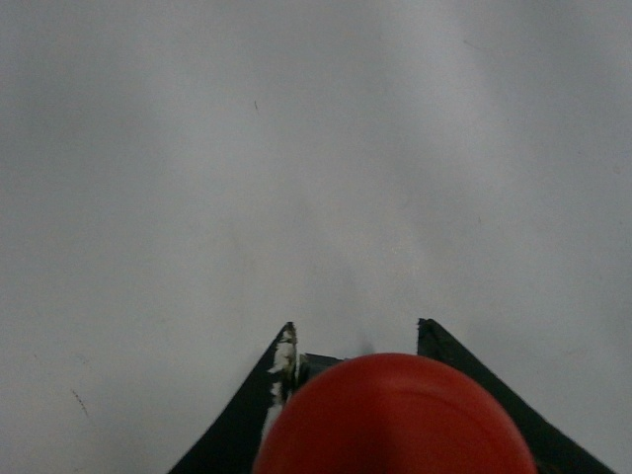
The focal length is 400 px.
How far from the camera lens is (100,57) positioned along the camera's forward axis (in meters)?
0.14

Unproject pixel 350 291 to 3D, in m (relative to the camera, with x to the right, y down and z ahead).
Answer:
(0.008, 0.014, 0.122)

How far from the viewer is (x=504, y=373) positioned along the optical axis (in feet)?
0.36

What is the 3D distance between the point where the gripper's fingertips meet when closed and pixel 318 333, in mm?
20

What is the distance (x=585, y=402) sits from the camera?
116 millimetres

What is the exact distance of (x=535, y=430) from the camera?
65mm

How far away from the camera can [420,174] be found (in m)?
0.14

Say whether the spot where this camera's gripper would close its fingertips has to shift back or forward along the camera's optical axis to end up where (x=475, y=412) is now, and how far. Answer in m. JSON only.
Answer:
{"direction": "back", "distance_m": 0.036}

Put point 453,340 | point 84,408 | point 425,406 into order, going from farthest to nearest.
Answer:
point 84,408, point 453,340, point 425,406

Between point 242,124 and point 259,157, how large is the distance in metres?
0.01

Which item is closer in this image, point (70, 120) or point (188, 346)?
point (188, 346)

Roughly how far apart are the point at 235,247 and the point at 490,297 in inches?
3.19

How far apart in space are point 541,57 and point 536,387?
0.12 m

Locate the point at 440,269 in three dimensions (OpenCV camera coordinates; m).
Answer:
(0.036, 0.008, 0.126)

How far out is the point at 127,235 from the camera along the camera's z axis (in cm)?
12.6

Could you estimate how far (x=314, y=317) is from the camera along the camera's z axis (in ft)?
0.39

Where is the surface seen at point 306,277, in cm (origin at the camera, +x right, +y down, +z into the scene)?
(-0.6, 1.0, 12.3)

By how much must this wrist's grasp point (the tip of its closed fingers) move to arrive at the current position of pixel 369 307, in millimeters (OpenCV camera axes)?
(5, -4, 21)

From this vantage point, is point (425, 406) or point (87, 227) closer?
point (425, 406)

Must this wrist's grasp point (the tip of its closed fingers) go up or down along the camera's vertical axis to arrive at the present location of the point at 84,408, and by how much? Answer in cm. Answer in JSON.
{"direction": "down", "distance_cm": 2.4}

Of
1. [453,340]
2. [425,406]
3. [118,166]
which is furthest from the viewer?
[118,166]

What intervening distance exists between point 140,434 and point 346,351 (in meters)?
0.06

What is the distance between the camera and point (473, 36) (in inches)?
5.96

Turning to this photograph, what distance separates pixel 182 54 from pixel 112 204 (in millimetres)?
61

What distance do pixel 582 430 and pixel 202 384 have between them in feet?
0.36

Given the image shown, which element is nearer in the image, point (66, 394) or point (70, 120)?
point (66, 394)

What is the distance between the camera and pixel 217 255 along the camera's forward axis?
0.408ft
